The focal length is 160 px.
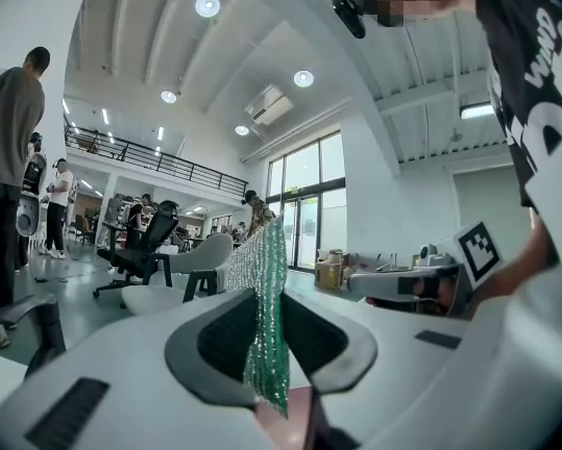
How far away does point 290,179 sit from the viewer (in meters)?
5.376

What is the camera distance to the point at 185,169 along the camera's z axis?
4.676 meters

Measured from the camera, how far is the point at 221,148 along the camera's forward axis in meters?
5.621

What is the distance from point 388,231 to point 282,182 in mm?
3821

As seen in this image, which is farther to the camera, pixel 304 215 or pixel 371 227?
pixel 304 215

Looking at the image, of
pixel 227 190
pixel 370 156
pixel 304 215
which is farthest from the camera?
pixel 227 190

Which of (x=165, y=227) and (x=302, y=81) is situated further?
(x=302, y=81)

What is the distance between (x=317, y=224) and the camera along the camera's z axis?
14.629 feet

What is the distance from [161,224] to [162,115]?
211.58 inches

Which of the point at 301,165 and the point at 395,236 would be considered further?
the point at 301,165

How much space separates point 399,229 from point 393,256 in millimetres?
639

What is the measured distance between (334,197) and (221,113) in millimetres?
4946

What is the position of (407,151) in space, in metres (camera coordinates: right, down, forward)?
(2.493, -1.367, 2.447)

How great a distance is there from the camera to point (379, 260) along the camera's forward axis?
2720 millimetres

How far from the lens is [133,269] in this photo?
42.33 inches

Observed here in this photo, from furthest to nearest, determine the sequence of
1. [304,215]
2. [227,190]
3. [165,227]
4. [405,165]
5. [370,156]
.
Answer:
1. [227,190]
2. [304,215]
3. [370,156]
4. [405,165]
5. [165,227]

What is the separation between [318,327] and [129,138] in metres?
6.628

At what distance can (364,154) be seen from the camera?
346.7cm

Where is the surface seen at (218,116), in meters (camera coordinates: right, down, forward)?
(-2.298, -4.097, 4.792)

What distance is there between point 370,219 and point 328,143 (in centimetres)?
276.8

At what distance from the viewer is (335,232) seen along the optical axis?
410.8 centimetres

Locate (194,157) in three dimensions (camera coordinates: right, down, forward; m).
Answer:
(-3.135, -2.439, 4.881)

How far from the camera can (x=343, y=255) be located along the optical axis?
3.269 metres
